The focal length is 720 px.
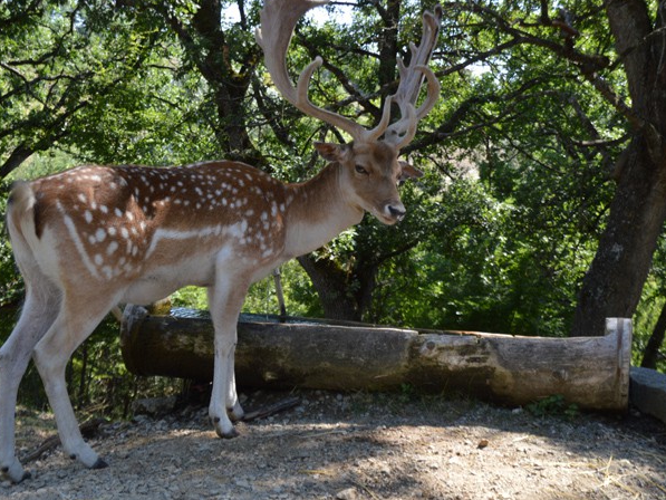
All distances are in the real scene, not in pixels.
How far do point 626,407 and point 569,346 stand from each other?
2.20 feet

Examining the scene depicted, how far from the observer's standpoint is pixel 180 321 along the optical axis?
645cm

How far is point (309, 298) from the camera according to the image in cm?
1301

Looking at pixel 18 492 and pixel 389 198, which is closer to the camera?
pixel 18 492

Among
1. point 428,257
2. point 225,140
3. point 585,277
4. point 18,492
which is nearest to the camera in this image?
point 18,492

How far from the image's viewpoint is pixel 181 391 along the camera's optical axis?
6.86m

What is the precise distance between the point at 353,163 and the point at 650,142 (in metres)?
3.41

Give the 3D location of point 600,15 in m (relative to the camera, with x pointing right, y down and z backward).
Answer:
(3.50, -3.07, -9.59)

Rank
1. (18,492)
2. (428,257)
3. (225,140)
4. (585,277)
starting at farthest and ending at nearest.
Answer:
(428,257)
(225,140)
(585,277)
(18,492)

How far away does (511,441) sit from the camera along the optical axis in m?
5.24

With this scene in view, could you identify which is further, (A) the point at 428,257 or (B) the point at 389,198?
(A) the point at 428,257

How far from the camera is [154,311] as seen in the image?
23.4 feet

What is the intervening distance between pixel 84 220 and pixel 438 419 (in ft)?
10.2

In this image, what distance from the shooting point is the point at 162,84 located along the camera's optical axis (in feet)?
46.1

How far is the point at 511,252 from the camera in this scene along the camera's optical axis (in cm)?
1165

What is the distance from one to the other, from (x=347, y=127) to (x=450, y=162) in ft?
19.4

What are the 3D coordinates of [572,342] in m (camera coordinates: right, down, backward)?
(1.93, 0.74, -5.92)

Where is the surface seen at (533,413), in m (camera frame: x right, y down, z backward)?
(1.61, 1.31, -5.87)

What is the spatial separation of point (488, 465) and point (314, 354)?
77.6 inches

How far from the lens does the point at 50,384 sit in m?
4.81

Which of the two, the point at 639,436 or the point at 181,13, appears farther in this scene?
the point at 181,13

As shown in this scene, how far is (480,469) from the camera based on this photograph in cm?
467

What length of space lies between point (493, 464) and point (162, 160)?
342 inches
